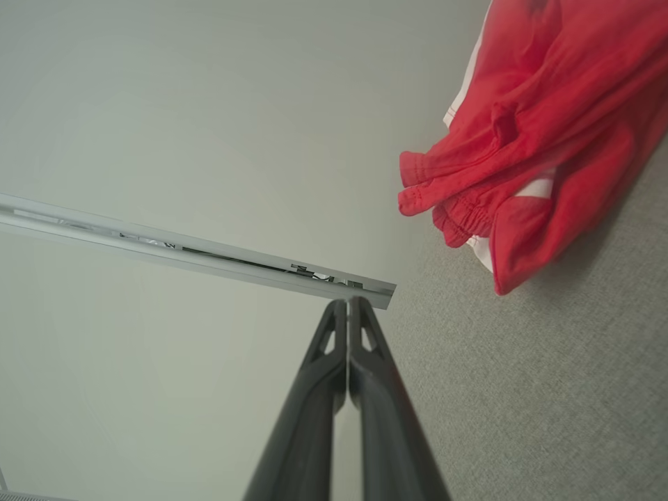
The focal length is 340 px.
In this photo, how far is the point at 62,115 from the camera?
638 millimetres

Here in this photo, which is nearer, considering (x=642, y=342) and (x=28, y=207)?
(x=642, y=342)

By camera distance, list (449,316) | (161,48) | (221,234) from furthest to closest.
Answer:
(221,234), (161,48), (449,316)

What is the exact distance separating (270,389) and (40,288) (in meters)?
0.564

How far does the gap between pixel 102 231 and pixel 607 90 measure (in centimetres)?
82.4

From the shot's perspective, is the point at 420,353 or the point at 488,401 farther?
the point at 420,353

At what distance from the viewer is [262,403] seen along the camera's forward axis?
87.4 centimetres

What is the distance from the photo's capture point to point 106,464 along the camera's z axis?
93.7 cm

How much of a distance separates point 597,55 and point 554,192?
7.0cm

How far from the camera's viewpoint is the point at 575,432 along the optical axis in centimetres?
16.5

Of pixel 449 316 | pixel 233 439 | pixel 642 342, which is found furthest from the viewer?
pixel 233 439

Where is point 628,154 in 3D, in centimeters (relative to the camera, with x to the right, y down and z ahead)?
(15.8, -5.2, 17.8)

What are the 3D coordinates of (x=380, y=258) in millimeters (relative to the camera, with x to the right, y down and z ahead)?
(103, 18, 753)

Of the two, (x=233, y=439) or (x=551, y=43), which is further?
(x=233, y=439)

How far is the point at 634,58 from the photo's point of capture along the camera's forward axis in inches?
6.09

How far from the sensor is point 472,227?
23.8cm

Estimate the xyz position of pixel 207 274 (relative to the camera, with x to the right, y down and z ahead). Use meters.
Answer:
(-0.279, 0.054, 0.756)

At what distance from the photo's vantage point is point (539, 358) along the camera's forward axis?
0.660ft

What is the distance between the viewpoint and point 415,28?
60.5 centimetres

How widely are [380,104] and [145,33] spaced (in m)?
0.413

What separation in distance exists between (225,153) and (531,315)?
610mm

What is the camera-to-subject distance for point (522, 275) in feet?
0.616

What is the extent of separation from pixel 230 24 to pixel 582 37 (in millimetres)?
583
